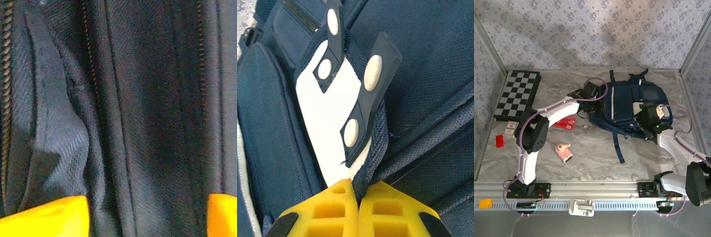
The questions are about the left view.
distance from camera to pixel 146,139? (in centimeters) Roughly 10.6 centimeters.
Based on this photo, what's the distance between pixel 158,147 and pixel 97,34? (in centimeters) Just about 4.1 centimeters.
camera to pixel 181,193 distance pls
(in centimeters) 10.8 centimeters.
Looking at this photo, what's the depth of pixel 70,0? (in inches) The depth is 3.9 inches.
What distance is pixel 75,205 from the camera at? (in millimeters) 86 millimeters.
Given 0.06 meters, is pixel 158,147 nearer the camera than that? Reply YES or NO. NO
